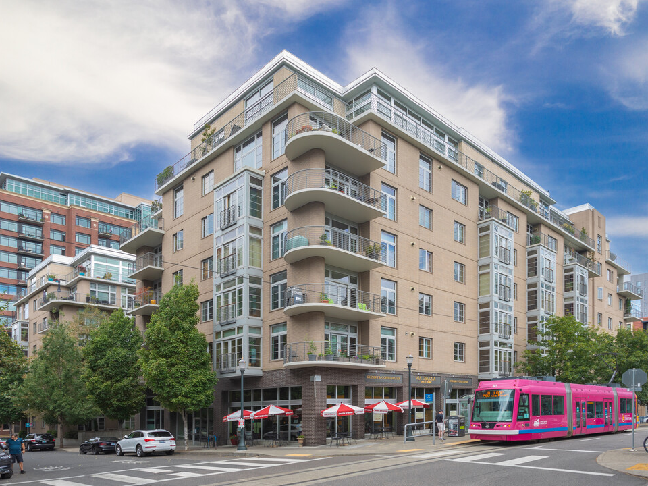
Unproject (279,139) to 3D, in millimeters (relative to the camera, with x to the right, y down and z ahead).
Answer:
(-2755, -6364, 35184)

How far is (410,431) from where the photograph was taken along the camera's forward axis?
3043 centimetres

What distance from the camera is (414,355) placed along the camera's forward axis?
36.2 metres

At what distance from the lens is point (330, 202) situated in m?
31.9

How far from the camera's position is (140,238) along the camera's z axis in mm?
45296

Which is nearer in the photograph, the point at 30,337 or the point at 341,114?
the point at 341,114

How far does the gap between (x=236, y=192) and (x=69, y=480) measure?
20.3m

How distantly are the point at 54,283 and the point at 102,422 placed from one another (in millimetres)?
18810

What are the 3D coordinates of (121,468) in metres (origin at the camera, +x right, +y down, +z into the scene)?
(-7.95, 8.85, 22.46)

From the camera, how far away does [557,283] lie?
52712mm

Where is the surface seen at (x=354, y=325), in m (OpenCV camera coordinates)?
(1.80, 4.81, 33.63)

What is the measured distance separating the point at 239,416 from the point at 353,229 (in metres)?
12.7

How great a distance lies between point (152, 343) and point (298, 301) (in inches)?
346

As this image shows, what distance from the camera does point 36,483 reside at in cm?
1819

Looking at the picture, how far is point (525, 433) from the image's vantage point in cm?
2478

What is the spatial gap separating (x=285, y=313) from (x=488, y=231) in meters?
19.4

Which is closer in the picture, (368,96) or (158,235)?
(368,96)

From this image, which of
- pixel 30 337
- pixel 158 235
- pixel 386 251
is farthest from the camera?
pixel 30 337

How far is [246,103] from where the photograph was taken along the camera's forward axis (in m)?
39.9

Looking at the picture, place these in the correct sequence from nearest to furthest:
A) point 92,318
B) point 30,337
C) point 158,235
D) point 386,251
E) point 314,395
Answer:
point 314,395 < point 386,251 < point 158,235 < point 92,318 < point 30,337

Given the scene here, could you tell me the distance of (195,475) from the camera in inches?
715

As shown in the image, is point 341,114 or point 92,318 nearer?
point 341,114

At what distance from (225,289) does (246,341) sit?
12.7 ft
